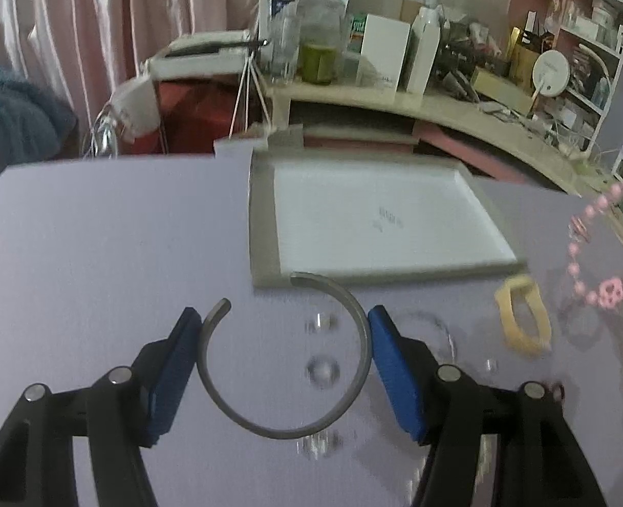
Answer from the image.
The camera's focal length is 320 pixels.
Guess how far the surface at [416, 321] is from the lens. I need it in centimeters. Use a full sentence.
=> The surface at [416, 321] is at a depth of 26.1 centimeters.
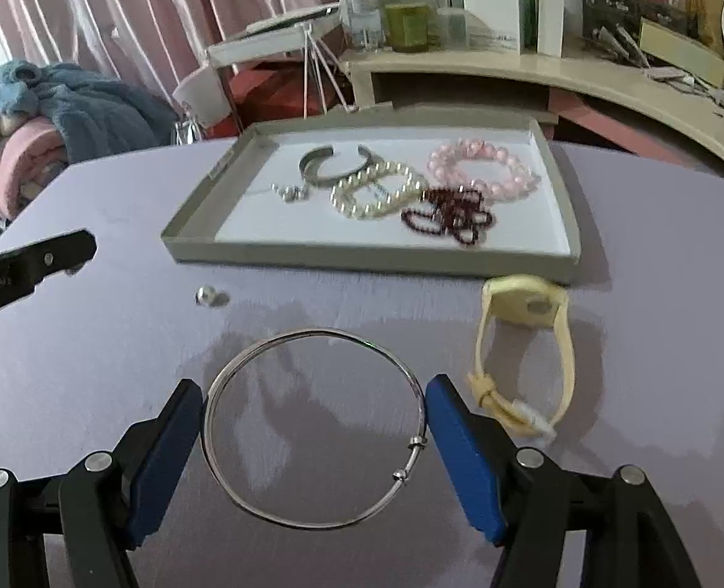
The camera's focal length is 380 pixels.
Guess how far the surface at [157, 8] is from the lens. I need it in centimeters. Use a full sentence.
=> The surface at [157, 8] is at a depth of 75.4 centimeters.
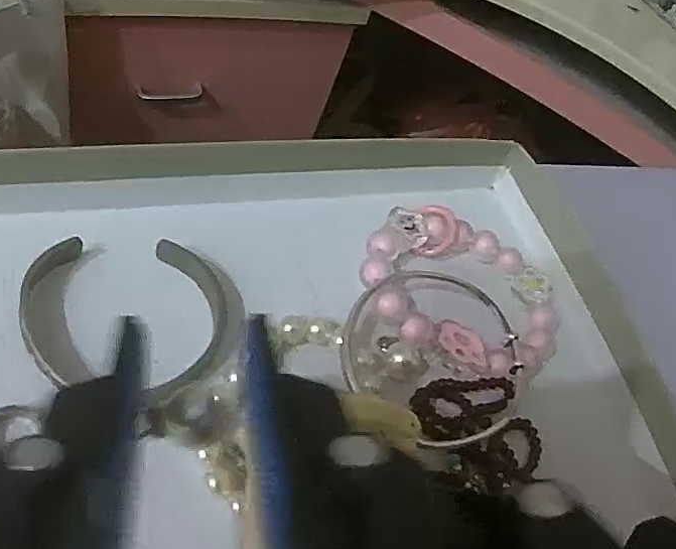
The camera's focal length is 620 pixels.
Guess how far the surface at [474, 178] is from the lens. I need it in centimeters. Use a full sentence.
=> The surface at [474, 178] is at a depth of 28.9 centimeters.
